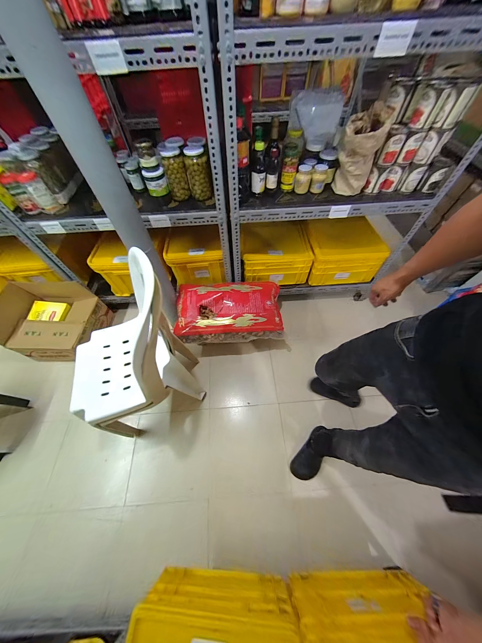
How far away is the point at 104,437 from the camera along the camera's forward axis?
108.2cm

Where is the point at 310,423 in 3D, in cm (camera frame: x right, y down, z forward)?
(38.8, 56.7, 113.5)

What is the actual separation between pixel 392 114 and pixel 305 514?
65.36 inches

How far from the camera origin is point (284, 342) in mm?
1361

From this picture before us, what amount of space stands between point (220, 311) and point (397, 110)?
1063 millimetres

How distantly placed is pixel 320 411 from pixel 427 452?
77.0cm

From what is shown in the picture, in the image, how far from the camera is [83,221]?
36.44 inches

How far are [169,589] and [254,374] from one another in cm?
87.1

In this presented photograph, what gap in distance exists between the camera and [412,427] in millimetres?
445

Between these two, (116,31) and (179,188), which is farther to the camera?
(179,188)

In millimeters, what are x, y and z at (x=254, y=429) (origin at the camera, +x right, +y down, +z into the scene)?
(72, 593, 1120)

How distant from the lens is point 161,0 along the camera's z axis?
1.741 feet

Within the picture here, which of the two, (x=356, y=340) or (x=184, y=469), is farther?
(x=184, y=469)

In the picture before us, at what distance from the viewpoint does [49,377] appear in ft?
4.385

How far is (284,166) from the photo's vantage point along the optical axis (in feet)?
2.869

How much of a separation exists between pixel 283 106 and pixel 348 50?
5.682 feet

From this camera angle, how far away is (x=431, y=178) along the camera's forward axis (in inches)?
34.70

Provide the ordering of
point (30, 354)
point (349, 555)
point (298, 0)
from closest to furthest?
point (298, 0) → point (349, 555) → point (30, 354)

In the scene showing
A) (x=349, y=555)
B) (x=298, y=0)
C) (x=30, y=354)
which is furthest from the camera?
(x=30, y=354)

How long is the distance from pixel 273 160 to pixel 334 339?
1.054 m

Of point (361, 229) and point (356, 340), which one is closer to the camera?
point (356, 340)

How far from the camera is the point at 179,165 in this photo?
33.09 inches

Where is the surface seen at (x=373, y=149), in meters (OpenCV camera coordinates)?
(0.495, -0.644, 0.762)
